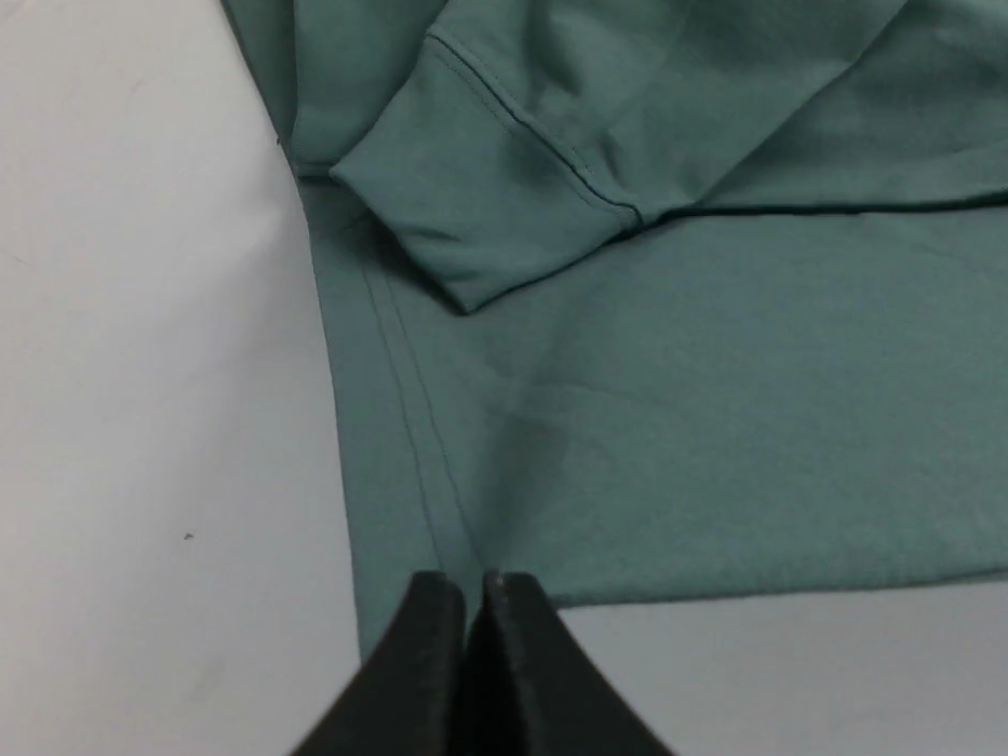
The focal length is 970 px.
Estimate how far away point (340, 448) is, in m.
0.33
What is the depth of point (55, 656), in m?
0.35
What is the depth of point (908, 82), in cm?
28.7
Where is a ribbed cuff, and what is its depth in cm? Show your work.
Position in the image: (493, 212)
Opposite edges: (383, 111), (556, 270)
Apparent span = √((556 − 383)² + (270 − 111)²) = 235 px
True span ≈ 8.1 cm
Distance = focal length × true span / apparent span = 970 × 8.1 / 235 = 33.4 cm
